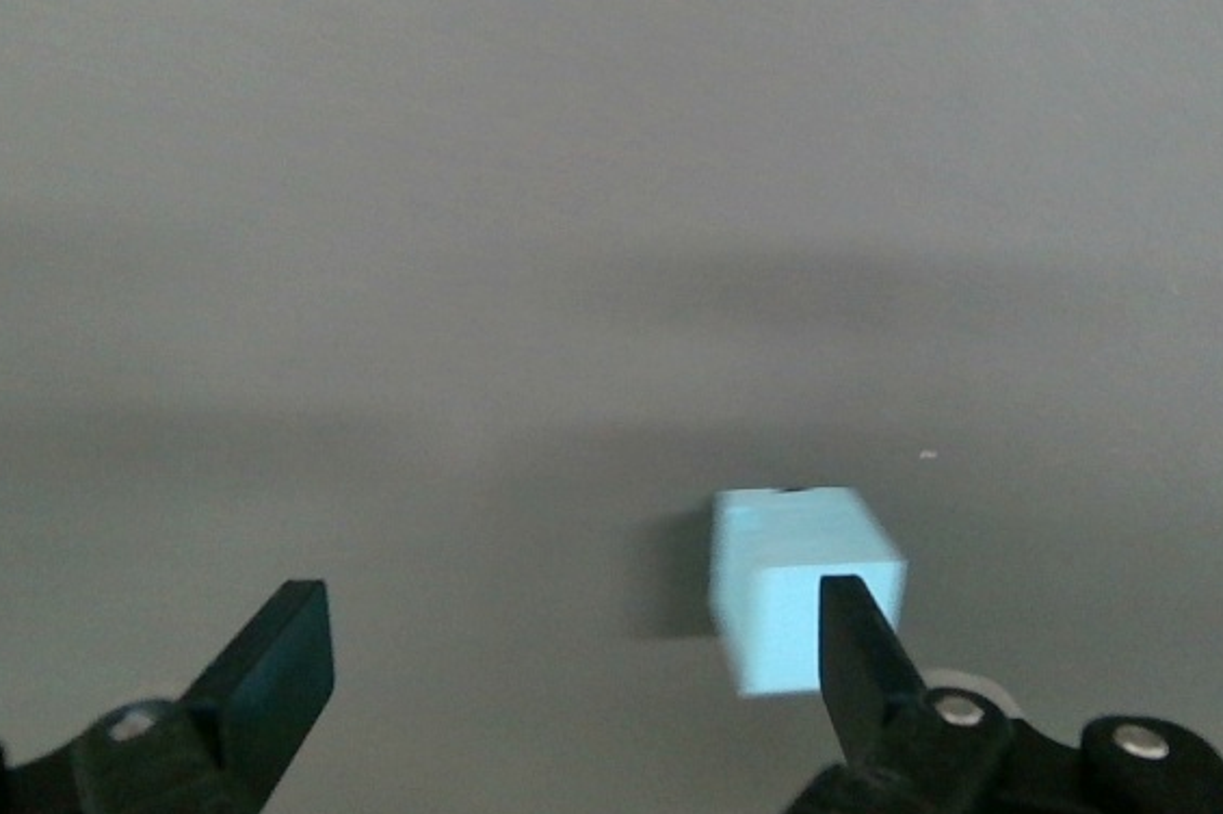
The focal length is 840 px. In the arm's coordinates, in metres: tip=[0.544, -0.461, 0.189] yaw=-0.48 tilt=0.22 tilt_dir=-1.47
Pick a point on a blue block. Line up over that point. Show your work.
Blue block: at (797, 583)
Where the gripper would land: (549, 346)
Offset right in the image ≈ 0.087 m
Offset up in the image ≈ -0.076 m
Image right, in the arm's axes = (cos(yaw), sin(yaw)) = (cos(-0.48), sin(-0.48)) = (0.887, -0.462)
Image up, in the arm's axes = (-sin(yaw), cos(yaw)) = (0.462, 0.887)
Move = offset right × image right + offset up × image up = 0.087 × (0.887, -0.462) + (-0.076) × (0.462, 0.887) = (0.042, -0.108) m
Goal = tip + move = (0.544, -0.461) + (0.042, -0.108) = (0.586, -0.569) m
Length of the move = √(0.042² + (-0.108)²) = 0.116 m
Lined up already (within 0.02 m)? 0.116 ≥ 0.02, so no
